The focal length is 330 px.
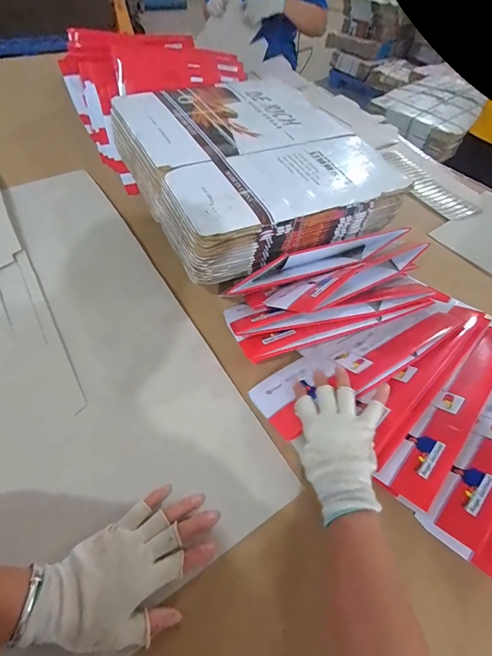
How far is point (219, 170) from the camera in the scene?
570 mm

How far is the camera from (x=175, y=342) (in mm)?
502

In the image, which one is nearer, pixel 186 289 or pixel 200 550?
pixel 200 550

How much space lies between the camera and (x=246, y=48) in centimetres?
130.9

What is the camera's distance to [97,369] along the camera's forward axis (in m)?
0.542

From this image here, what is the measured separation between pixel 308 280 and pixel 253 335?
13.2cm

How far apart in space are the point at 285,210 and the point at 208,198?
0.125 m

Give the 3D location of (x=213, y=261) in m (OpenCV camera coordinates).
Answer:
(-0.052, -0.105, 0.522)

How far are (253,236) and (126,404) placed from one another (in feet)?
1.029

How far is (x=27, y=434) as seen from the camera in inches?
16.54

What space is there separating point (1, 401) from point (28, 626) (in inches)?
10.61

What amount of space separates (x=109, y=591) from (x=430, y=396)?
439 mm

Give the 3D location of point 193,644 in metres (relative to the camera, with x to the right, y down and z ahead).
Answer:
(-0.051, 0.304, 0.318)

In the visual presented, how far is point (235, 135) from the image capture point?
64.7 centimetres

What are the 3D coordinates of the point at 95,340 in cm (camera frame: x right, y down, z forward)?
(-24.9, 2.1, 54.6)

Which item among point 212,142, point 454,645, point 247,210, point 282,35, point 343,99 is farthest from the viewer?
point 282,35

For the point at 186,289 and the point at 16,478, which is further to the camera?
the point at 186,289

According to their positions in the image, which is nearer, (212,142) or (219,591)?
(219,591)

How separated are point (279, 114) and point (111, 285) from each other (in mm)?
514

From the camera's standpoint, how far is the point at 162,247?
26.80 inches

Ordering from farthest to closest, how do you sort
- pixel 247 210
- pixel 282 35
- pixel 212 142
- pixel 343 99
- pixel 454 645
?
pixel 282 35
pixel 343 99
pixel 212 142
pixel 247 210
pixel 454 645

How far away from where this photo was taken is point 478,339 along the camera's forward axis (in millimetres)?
536

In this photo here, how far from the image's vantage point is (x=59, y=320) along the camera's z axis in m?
0.539
